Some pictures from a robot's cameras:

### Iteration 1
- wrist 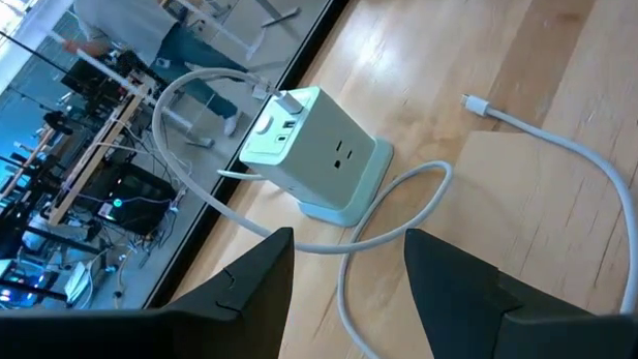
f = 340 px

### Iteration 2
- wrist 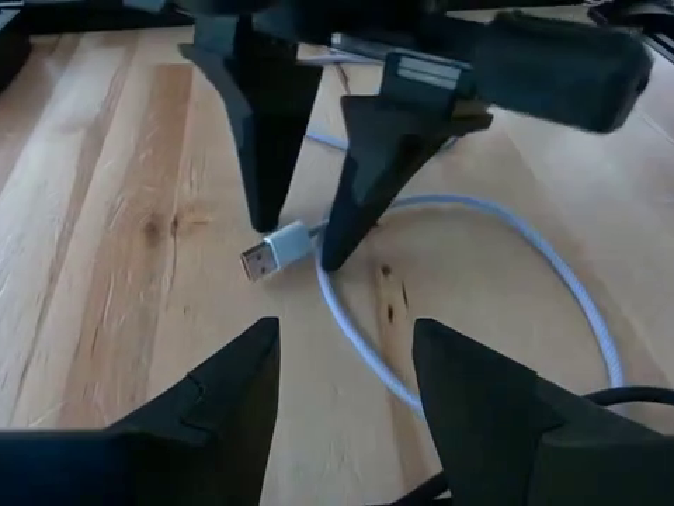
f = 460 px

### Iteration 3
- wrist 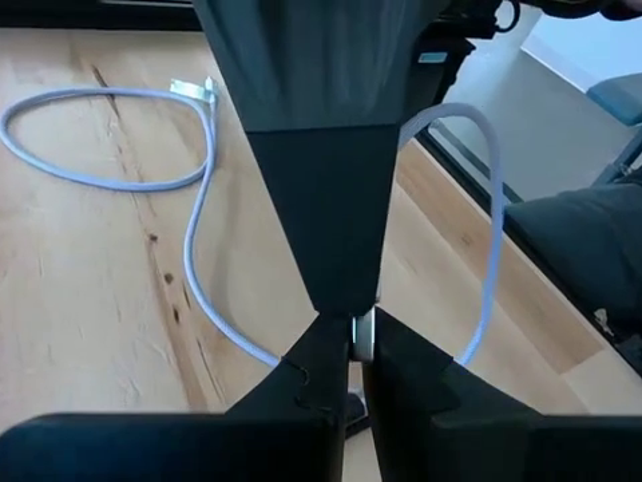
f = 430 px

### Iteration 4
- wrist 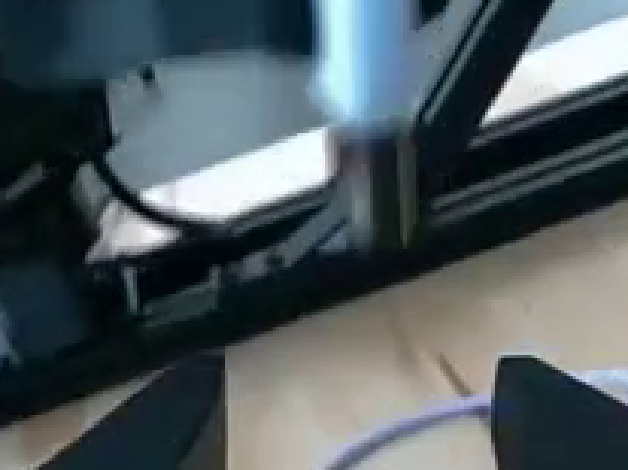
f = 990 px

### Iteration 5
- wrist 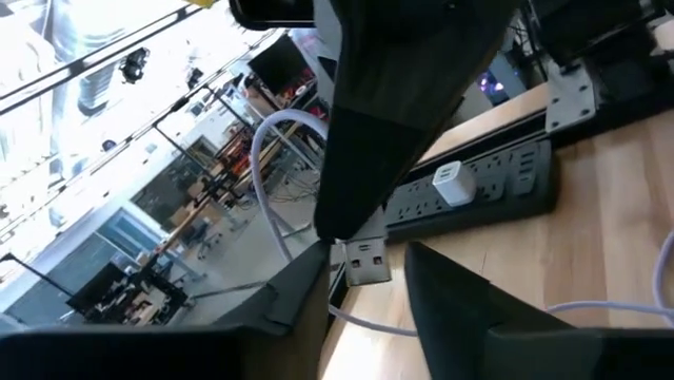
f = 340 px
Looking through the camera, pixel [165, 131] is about 4.2 metres away.
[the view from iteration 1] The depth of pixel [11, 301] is 3.1 metres.
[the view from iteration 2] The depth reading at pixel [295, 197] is 0.2 metres.
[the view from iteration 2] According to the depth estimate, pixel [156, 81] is 0.3 metres from the camera.
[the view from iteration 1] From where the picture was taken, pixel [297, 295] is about 0.3 metres away.
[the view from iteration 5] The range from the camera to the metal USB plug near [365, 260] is 0.1 metres.
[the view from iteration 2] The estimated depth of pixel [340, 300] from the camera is 0.2 metres.
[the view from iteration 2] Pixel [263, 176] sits 0.2 metres from the camera.
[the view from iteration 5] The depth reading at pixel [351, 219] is 0.1 metres.
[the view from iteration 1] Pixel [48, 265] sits 3.4 metres from the camera.
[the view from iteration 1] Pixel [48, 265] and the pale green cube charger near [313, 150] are 4.2 metres apart.
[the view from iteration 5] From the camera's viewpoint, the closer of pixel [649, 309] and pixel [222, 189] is pixel [649, 309].
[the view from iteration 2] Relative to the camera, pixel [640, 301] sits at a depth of 0.2 metres.
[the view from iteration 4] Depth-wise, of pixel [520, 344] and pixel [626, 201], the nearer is pixel [520, 344].
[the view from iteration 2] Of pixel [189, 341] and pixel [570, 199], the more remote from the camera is pixel [570, 199].
